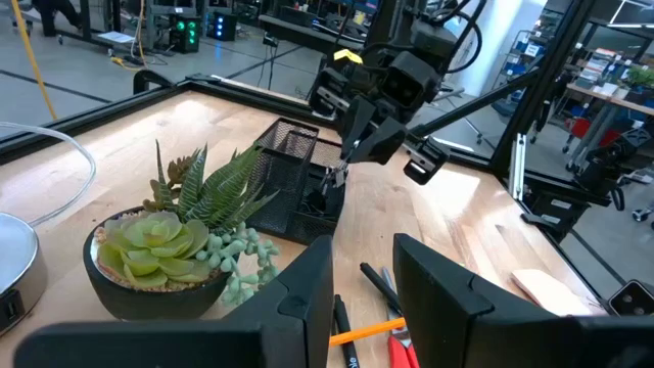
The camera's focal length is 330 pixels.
[request] Compute the depth of pixel (x=471, y=157) in camera coordinates. Use cm.
[reply] around 76.2 centimeters
[request] Compute the depth of pixel (x=459, y=302) in camera coordinates. Use cm.
[reply] around 6.2 centimeters
[request] Compute the depth of pixel (x=133, y=283) in camera coordinates. Use cm.
[reply] around 19.9 centimeters
